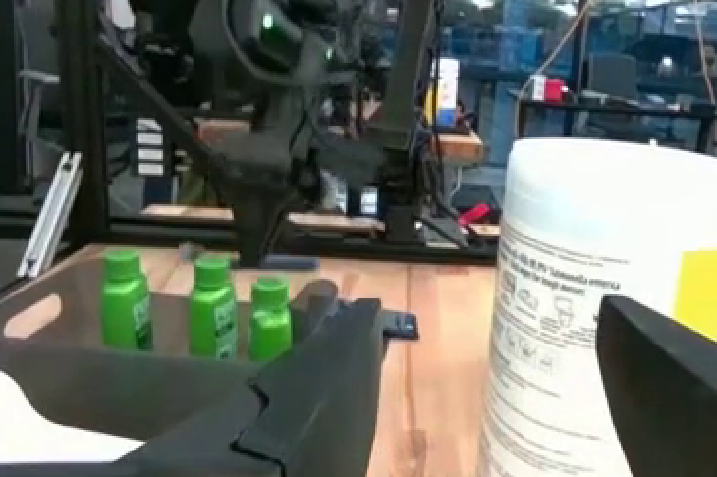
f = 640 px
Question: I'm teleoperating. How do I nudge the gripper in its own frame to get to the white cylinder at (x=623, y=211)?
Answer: Right by 5.8 centimeters, down by 2.5 centimeters and forward by 13.5 centimeters.

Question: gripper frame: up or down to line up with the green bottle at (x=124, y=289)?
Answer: Down.

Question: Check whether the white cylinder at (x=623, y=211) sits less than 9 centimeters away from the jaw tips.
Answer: No.

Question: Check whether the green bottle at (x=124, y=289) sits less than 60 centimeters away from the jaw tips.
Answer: Yes.

